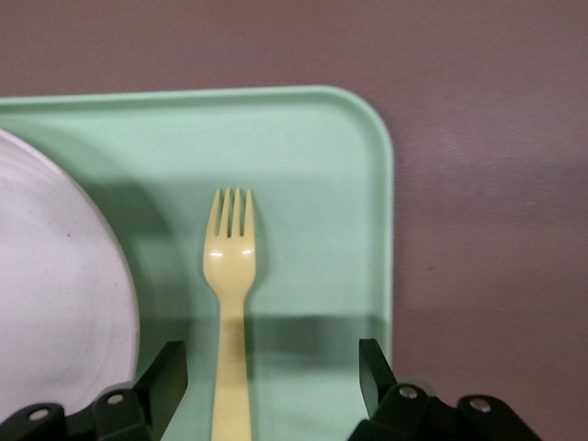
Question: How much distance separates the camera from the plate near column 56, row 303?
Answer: About 18.5 centimeters from the camera.

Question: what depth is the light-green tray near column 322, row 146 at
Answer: 17.3 centimeters from the camera.

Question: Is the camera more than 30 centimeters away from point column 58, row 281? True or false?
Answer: false

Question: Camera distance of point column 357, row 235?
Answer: Maybe 17.6 centimeters.

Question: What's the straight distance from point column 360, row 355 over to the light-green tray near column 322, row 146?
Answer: Around 9.6 centimeters, point to point.

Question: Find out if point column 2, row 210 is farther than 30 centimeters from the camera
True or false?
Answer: false

